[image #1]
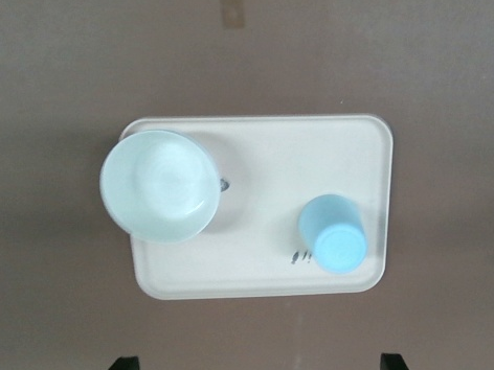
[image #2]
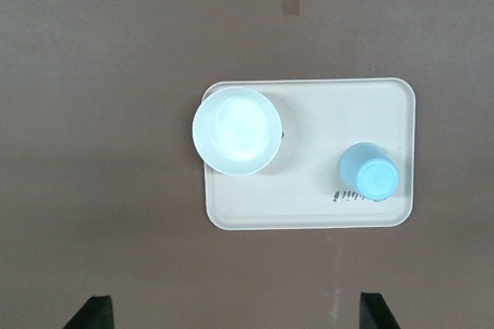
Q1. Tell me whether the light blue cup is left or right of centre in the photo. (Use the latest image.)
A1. right

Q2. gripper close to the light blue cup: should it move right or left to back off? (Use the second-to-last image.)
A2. left

